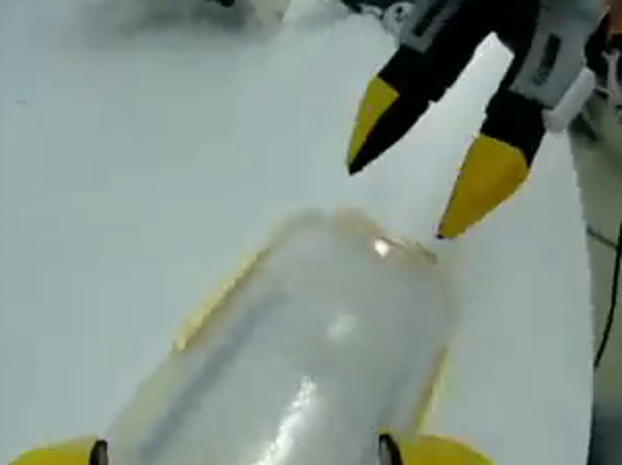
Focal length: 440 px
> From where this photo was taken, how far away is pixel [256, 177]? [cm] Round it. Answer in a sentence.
From where the picture was taken, pixel [256, 177] is about 36 centimetres away.
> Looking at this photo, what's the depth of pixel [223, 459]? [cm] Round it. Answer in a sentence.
From the lens, pixel [223, 459] is about 21 centimetres away.
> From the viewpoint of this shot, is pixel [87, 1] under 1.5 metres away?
yes
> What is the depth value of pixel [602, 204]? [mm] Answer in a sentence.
Pixel [602, 204] is at a depth of 2151 millimetres.
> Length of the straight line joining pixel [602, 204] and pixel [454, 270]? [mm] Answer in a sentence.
The straight-line distance between pixel [602, 204] and pixel [454, 270] is 2433 millimetres.
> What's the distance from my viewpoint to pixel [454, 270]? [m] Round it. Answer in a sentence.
The distance between the lens and pixel [454, 270] is 0.34 metres.
